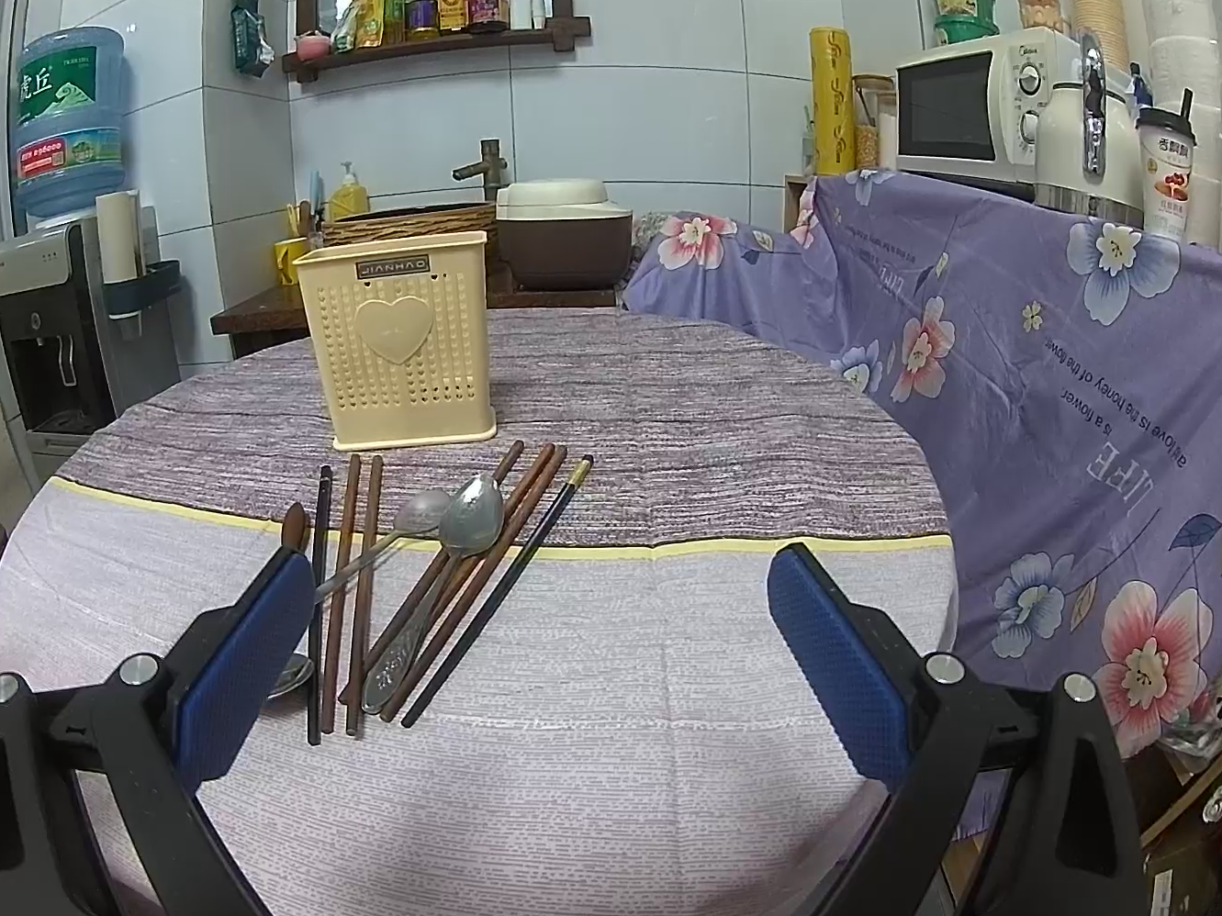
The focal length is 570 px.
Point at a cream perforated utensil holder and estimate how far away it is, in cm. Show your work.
Position in the image: (397, 348)
Edge pixels: (314, 350), (487, 334)
Size in pixels = √((487 − 314)² + (350 − 334)²) = 174 px
Real size ≈ 13.3 cm
Distance from the camera = focal length × real size ÷ size in pixels = 570 × 13.3 ÷ 174 = 43.6 cm
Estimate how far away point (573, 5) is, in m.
1.151
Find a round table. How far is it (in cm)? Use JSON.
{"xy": [586, 788], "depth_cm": 16.8}
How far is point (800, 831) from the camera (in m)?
0.136
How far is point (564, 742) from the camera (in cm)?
19.0
